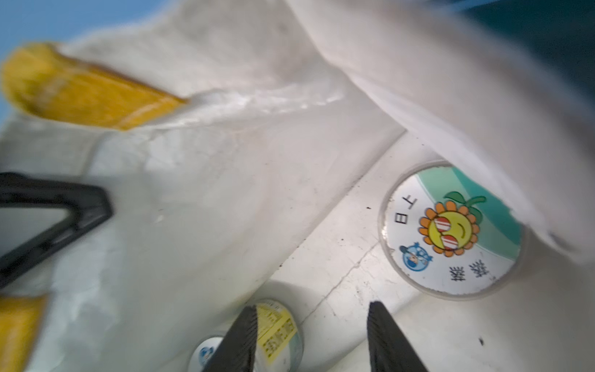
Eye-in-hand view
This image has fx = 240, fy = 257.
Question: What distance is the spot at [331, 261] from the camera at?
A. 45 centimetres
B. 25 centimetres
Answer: B.

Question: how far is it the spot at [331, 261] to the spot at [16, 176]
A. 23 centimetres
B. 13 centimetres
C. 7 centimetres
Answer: A.

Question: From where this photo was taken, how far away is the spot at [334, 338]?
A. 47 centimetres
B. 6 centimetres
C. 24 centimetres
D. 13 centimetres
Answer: C.

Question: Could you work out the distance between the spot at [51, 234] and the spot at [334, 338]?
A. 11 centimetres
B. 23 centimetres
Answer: B.

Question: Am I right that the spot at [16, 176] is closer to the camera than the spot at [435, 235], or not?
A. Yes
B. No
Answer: A.

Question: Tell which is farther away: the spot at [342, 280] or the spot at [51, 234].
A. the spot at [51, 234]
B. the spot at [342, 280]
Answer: B.

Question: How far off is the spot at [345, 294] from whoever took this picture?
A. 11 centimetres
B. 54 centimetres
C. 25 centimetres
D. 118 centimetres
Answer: C.

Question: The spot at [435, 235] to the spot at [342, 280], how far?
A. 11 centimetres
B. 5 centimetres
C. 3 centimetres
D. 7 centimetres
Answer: A.

